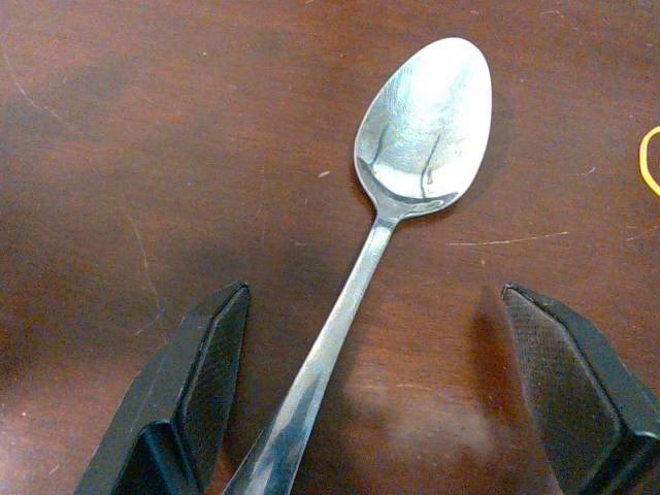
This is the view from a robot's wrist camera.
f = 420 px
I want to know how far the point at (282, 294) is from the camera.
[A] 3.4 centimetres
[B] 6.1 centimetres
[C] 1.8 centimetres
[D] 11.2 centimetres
D
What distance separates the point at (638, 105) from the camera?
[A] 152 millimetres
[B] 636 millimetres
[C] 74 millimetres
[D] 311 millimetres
A
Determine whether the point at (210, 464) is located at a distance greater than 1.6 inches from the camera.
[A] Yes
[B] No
A
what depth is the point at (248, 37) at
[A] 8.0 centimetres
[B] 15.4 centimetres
B
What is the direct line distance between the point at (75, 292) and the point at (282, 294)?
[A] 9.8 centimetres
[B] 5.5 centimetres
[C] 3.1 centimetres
B
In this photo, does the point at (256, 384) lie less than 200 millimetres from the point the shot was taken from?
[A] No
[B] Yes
B
